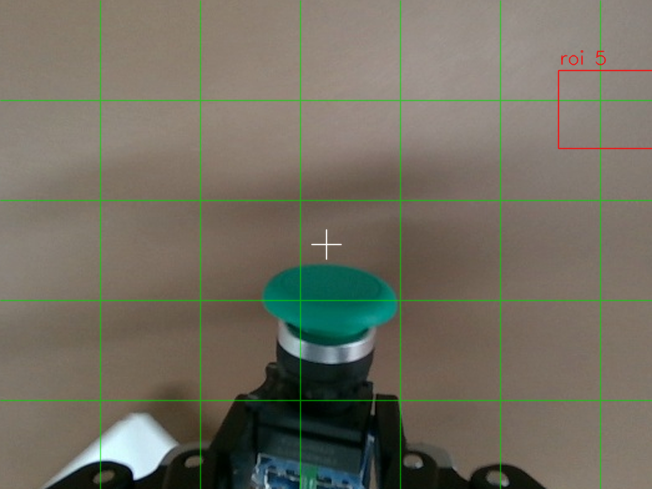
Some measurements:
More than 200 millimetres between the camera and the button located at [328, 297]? Nope.
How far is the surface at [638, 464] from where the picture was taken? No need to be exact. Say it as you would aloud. Three hundred seventy-two millimetres.
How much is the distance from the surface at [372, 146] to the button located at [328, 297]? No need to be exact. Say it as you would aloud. Two hundred twenty-nine millimetres.
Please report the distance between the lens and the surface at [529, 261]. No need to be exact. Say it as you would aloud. Three hundred fifty millimetres.
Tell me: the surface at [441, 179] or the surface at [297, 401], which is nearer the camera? The surface at [297, 401].
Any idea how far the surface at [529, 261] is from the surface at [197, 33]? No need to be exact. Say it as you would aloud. Two hundred ninety-three millimetres.
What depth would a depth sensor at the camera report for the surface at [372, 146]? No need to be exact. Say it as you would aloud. Three hundred fifty millimetres.
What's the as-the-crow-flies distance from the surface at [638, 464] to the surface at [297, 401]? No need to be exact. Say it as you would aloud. Three hundred seventy-one millimetres.
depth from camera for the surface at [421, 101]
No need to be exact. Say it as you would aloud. Three hundred thirty-six millimetres.
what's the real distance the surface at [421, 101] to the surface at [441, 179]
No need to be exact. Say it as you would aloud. Fifty-six millimetres.
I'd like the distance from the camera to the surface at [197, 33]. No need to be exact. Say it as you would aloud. Three hundred fifty-two millimetres.
